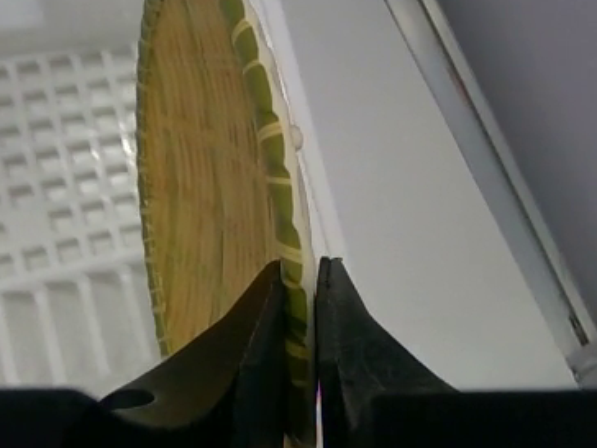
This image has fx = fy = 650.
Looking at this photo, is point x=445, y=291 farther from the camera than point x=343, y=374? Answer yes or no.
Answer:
yes
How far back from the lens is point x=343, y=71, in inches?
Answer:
18.7 in
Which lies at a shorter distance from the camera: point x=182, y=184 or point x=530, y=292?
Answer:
point x=182, y=184
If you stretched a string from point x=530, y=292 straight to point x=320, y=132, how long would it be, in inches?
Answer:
7.8 in
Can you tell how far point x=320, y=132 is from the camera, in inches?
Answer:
18.3 in
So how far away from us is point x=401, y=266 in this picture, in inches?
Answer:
18.3 in
